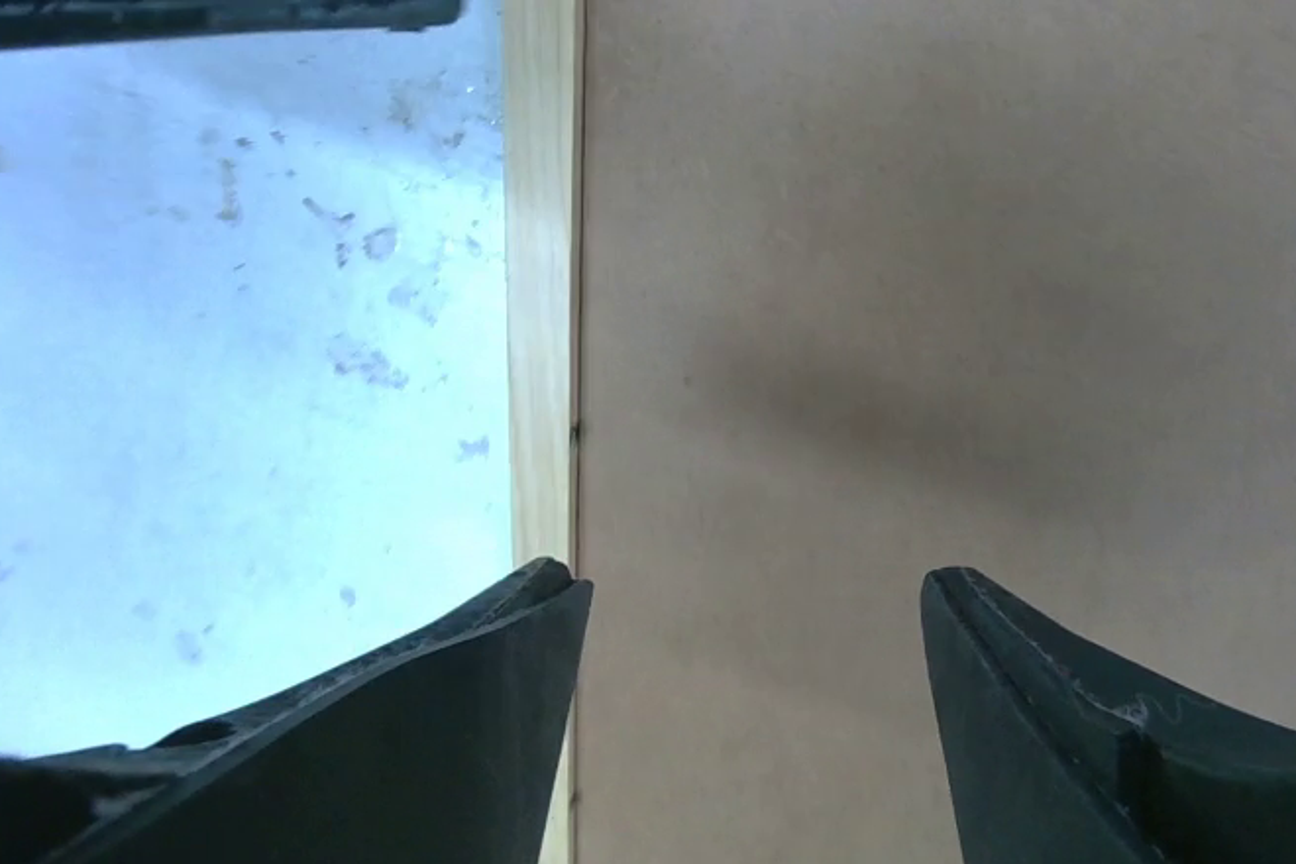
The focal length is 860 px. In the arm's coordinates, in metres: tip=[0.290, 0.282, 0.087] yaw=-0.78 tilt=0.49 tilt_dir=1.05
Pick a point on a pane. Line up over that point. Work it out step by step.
Pane: pixel (224, 470)
Going straight down, the gripper lands at: (788, 438)
Offset right in the image ≈ -0.161 m
Offset up in the image ≈ -0.018 m
Image right, in the arm's axes = (cos(yaw), sin(yaw)) = (cos(-0.78), sin(-0.78)) = (0.711, -0.703)
Image up, in the arm's axes = (-sin(yaw), cos(yaw)) = (0.703, 0.711)
Move = offset right × image right + offset up × image up = -0.161 × (0.711, -0.703) + (-0.018) × (0.703, 0.711) = (-0.127, 0.100) m
Goal = tip + move = (0.290, 0.282) + (-0.127, 0.100) = (0.163, 0.382) m
Distance to move = √((-0.127)² + 0.100²) = 0.162 m
Lined up to begin with (within 0.02 m)? 0.162 ≥ 0.02, so no
